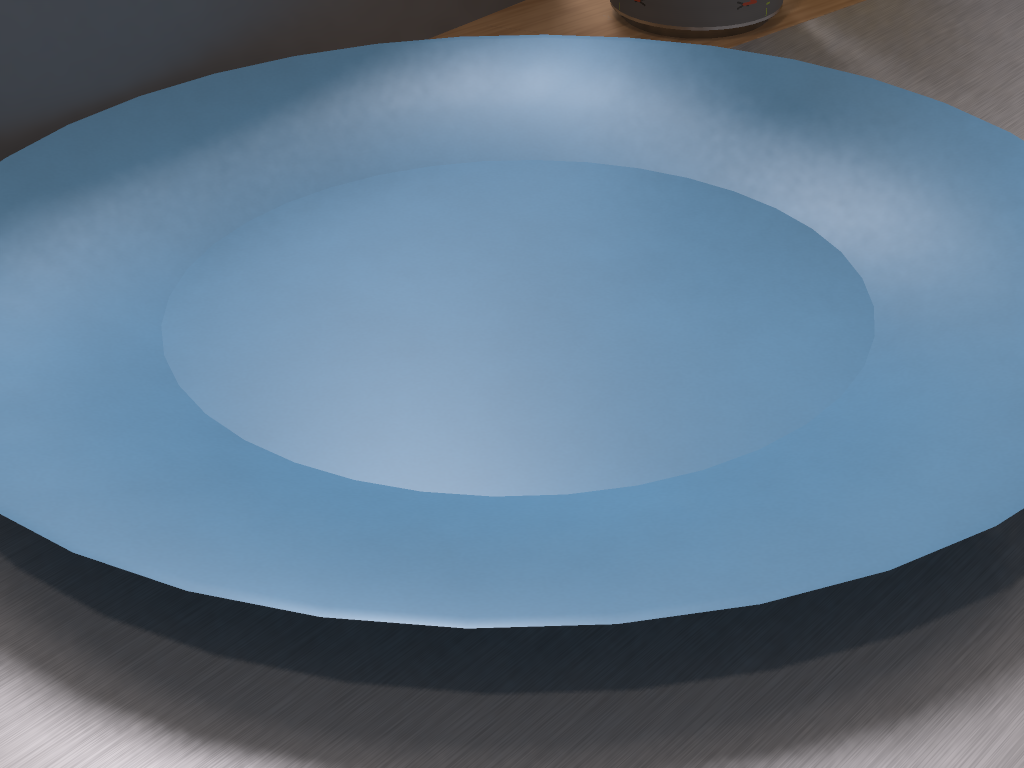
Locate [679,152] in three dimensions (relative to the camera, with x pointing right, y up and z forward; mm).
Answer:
(42, 58, 483)

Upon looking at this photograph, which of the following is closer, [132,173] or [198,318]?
[198,318]

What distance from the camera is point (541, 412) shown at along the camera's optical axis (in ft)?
1.24

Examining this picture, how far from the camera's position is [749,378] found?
38.9 cm

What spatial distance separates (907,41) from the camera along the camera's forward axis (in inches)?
22.37

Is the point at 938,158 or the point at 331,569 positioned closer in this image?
the point at 331,569

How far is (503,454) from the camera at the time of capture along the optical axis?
0.36 metres

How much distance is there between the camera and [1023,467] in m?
0.34

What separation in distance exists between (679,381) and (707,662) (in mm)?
85

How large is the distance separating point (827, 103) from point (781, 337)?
0.11 meters

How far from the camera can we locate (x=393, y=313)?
41.6 cm

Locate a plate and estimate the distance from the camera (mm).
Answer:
[514, 331], 408 mm

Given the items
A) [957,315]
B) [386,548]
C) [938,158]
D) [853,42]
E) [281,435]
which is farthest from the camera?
[853,42]

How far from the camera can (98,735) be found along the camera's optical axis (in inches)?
11.94

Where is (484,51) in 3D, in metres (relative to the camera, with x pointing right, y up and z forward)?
(-0.007, 0.090, 0.521)

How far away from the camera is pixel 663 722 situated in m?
0.30

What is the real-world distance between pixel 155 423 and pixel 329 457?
35 millimetres

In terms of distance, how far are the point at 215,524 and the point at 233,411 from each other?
5.4 cm
